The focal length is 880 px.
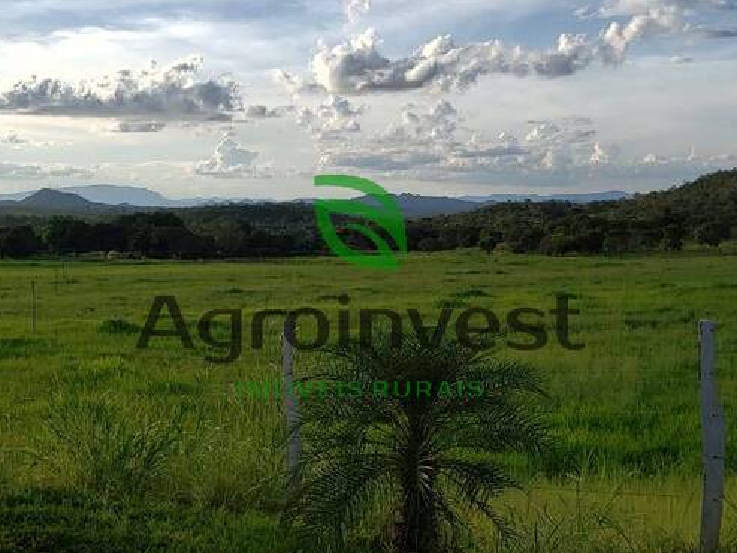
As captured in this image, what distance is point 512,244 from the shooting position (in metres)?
68.3

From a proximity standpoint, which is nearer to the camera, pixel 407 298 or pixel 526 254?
pixel 407 298

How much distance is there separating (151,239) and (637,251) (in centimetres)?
3675

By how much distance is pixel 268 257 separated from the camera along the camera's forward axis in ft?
212

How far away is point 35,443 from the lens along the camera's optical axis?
27.7 feet

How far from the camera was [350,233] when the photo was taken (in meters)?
21.4

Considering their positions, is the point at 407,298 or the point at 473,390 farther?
the point at 407,298

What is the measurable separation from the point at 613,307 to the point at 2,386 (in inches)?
625

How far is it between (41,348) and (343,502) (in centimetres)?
1335

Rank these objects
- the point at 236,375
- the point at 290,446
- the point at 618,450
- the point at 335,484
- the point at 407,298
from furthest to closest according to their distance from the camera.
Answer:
the point at 407,298 > the point at 236,375 > the point at 618,450 > the point at 290,446 > the point at 335,484

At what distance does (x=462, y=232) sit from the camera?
73.5m

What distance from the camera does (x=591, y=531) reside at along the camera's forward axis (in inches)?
240

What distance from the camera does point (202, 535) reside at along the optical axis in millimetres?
5630

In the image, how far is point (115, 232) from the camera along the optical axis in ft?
232

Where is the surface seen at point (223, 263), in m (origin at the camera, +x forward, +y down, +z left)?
(59.08, -0.85, 9.77)

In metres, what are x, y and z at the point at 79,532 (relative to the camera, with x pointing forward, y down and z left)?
(5.63, 1.65, 1.86)

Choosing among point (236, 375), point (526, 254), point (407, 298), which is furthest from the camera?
point (526, 254)

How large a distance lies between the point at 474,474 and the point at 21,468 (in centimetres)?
398

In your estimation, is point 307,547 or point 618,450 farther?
point 618,450

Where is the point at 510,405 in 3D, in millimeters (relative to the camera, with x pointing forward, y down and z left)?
(5524, 814, -893)

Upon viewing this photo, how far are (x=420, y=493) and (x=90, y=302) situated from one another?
2577 centimetres

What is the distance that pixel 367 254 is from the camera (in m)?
27.2

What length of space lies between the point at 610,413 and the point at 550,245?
180 ft
